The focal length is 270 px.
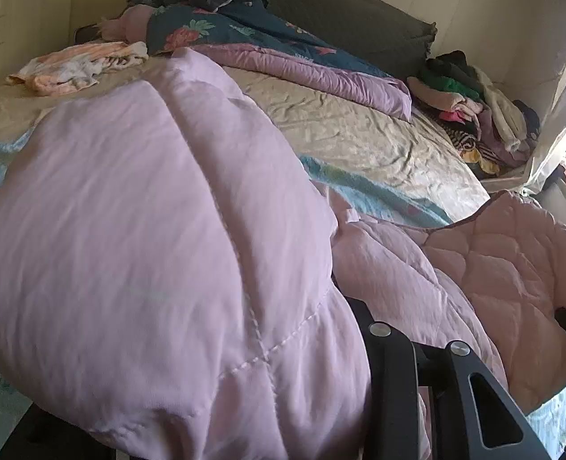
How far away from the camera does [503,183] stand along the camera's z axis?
1.309 m

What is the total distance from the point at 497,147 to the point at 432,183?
1.208m

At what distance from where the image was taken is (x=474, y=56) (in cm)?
155.5

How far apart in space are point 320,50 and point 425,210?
0.912 meters

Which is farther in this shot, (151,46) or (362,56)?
(362,56)

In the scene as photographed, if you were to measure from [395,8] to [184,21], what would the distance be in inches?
60.22

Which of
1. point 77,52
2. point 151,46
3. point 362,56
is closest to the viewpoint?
point 77,52

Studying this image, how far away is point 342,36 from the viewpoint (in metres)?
1.421

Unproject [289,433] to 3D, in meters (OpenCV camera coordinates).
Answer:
(0.002, 0.047, 0.050)

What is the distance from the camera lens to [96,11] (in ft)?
4.096

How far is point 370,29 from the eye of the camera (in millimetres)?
1396

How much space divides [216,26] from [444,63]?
1406mm

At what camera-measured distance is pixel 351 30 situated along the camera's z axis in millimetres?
1403

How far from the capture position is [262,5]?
120.7 centimetres

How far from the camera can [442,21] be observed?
1.408 m

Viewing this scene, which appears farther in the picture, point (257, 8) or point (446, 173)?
point (257, 8)

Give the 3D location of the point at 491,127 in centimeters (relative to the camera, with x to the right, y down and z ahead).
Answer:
(131.6, -60.7, 125.8)
